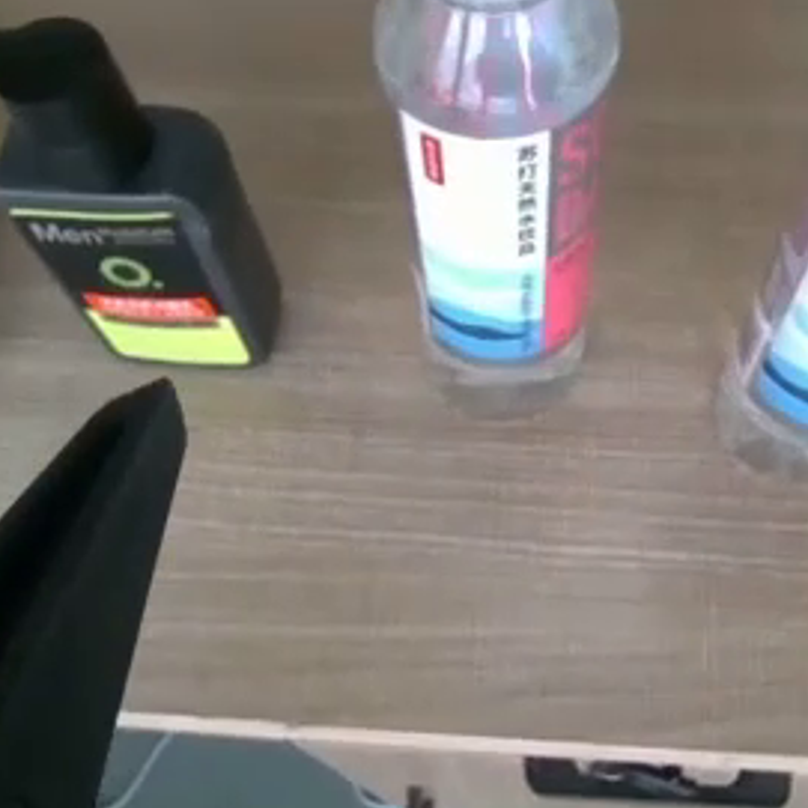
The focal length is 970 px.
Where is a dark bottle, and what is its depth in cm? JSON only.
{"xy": [117, 192], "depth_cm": 27.8}
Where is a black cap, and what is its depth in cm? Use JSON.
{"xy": [58, 81], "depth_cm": 25.2}
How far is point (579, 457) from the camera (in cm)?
35.3
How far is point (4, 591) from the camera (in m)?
0.09
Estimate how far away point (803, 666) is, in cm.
32.3
